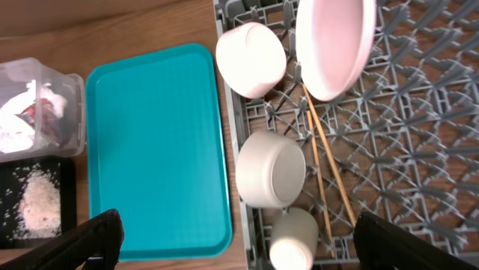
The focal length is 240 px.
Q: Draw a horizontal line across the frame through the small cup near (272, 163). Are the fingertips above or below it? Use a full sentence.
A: The fingertips appear below the small cup near (272, 163) in the frame.
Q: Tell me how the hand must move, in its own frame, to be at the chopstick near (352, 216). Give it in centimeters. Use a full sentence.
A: In the end effector's own frame, reaching the chopstick near (352, 216) takes a move of 17.7 centimeters to the right, 20.2 centimeters down and 21.9 centimeters forward.
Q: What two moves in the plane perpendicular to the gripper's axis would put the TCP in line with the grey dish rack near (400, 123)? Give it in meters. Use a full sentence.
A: To line the gripper up with the grey dish rack near (400, 123) in its own frame, it should move 0.257 meters to the right and 0.073 meters down.
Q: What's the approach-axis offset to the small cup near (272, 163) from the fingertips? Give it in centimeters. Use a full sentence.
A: The remaining forward travel before the fingers are even with the small cup near (272, 163) is 19.6 centimeters.
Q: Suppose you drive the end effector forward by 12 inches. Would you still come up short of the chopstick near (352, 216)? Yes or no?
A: no
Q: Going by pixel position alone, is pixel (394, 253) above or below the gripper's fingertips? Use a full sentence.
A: In the picture, pixel (394, 253) is below the gripper's fingertips.
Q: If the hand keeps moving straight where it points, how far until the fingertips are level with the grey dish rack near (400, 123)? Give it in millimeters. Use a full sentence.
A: The axial distance from the jaws to the grey dish rack near (400, 123) is 286 millimeters.
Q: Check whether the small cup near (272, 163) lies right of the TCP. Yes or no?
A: yes
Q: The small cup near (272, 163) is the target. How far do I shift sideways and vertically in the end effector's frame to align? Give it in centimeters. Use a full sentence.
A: To line the gripper up with the small cup near (272, 163) in its own frame, it should move 4.3 centimeters to the right and 9.3 centimeters down.
